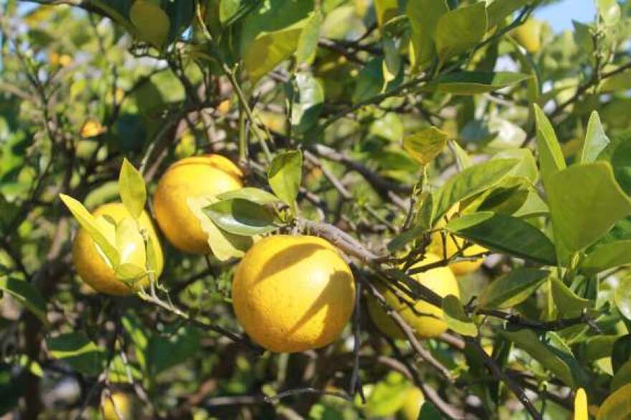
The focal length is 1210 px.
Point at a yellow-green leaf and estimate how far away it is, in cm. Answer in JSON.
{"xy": [132, 189], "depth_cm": 79.3}
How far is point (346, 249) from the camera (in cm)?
80.2
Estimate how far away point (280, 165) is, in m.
0.78
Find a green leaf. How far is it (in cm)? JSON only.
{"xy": [505, 236], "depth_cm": 72.7}
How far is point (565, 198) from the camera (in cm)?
67.1
